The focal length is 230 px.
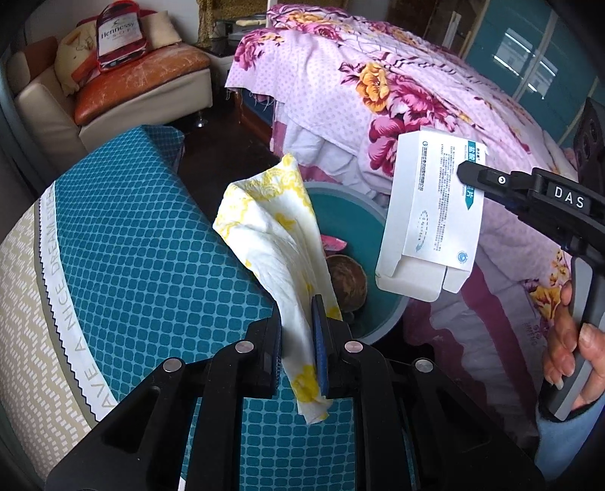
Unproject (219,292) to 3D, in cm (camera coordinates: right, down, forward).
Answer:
(-6.7, 4.1, 19.3)

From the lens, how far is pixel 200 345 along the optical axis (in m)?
0.170

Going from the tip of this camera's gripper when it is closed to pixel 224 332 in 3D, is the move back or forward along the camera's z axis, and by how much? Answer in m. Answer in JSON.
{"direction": "forward", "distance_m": 0.048}

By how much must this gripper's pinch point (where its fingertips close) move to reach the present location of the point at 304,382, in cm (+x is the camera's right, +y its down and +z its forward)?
(0.4, 3.1, -3.2)

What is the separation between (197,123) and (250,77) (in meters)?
0.690

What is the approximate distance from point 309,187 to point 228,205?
208 mm

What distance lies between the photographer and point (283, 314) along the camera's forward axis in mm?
101

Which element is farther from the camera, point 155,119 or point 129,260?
point 155,119

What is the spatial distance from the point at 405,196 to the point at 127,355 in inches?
10.86

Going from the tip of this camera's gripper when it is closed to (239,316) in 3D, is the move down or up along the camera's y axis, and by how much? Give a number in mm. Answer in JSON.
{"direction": "down", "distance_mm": 25}

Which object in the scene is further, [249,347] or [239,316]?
[239,316]

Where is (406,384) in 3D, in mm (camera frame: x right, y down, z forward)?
(37, 46, 61)

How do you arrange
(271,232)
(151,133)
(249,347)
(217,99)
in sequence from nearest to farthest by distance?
(249,347) < (271,232) < (151,133) < (217,99)

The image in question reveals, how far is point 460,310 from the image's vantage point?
0.348 m

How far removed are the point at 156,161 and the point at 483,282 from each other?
1.748 feet

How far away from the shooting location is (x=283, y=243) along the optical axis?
0.120 m

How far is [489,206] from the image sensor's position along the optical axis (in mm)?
241

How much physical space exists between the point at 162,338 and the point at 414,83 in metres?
0.498

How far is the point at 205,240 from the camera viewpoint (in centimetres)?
21.2

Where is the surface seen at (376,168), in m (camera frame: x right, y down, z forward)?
(0.126, -0.122, 0.338)

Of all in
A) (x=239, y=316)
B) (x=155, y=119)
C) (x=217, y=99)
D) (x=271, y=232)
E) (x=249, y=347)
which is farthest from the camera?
(x=217, y=99)

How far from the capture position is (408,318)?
51.8cm

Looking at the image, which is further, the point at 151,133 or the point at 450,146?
the point at 151,133

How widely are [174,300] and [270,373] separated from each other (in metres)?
0.156

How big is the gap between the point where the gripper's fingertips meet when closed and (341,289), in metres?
0.287

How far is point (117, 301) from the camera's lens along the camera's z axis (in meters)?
0.174

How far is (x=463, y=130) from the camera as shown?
264mm
